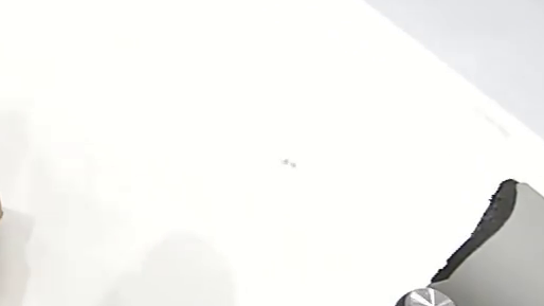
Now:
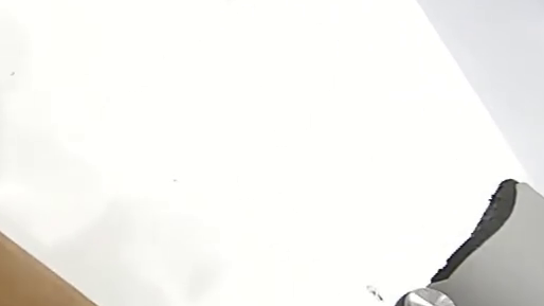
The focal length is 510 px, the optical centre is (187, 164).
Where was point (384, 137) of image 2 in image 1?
[262, 39]
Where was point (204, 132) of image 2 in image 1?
[93, 77]
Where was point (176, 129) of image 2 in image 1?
[66, 81]
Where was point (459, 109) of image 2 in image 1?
[328, 0]
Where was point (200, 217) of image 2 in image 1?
[106, 143]
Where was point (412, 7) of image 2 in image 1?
out of view
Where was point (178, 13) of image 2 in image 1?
out of view
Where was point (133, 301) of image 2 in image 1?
[62, 224]
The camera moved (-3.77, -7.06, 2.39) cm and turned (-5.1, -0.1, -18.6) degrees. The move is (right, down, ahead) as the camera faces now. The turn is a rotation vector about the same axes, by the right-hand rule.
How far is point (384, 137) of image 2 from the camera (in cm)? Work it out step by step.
In image 1: (262, 39)
Lens distortion: small
Corrected for the turn = (262, 39) rotated by (5.1, 0.1, 18.6) degrees = (309, 22)
Disparity in y = 22 - 137 = -115 px
Pixels from centre = 22 - 164 = -142 px
Depth = (focal length * move down - pixels from centre * move ahead) / disparity = (510 * (-7.06) - (-142) * 2.39) / (-115) = (-3600.6 - (-339.38)) / (-115) = -3261.22 / (-115) = 28.4 cm
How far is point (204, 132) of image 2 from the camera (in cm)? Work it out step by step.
In image 1: (93, 77)
Lens distortion: small
Corrected for the turn = (93, 77) rotated by (5.1, 0.1, 18.6) degrees = (133, 4)
Disparity in y = 4 - 132 = -128 px
Pixels from centre = 4 - 164 = -160 px
Depth = (focal length * move down - pixels from centre * move ahead) / disparity = (510 * (-7.06) - (-160) * 2.39) / (-128) = (-3600.6 - (-382.4)) / (-128) = -3218.2 / (-128) = 25.1 cm
